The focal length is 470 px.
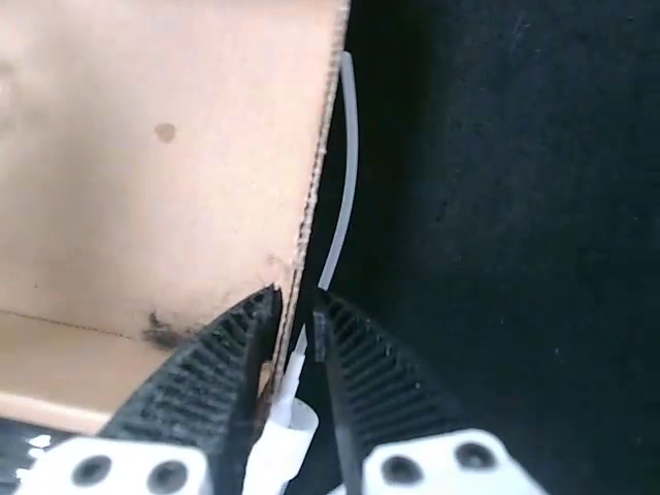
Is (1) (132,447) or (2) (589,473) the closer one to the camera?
(1) (132,447)

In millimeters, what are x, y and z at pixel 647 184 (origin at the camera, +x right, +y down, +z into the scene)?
(103, -18, 150)

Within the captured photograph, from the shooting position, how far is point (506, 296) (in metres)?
0.152

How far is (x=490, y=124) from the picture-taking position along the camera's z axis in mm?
152

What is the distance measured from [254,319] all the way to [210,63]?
0.093 meters

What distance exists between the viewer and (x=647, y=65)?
149mm

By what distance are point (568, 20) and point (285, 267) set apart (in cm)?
12.3

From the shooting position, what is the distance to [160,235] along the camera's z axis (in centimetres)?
16.4

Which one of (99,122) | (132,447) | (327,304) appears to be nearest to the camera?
(132,447)

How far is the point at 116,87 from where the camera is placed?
6.40 inches

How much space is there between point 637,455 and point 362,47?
0.159m

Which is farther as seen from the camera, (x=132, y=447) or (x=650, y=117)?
(x=650, y=117)

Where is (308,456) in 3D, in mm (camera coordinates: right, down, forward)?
(-5, 71, 155)

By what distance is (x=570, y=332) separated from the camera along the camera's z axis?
0.151 metres

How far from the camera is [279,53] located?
158 mm

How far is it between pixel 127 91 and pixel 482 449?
153 millimetres

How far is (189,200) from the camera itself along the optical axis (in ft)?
0.534

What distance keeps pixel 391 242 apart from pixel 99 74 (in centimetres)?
11.6

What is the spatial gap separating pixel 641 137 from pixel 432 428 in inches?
4.80

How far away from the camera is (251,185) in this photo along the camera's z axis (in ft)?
0.529

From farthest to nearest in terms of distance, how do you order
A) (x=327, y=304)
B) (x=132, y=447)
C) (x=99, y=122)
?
(x=99, y=122) → (x=327, y=304) → (x=132, y=447)

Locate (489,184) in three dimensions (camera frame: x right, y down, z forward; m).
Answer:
(0.054, -0.019, 0.152)
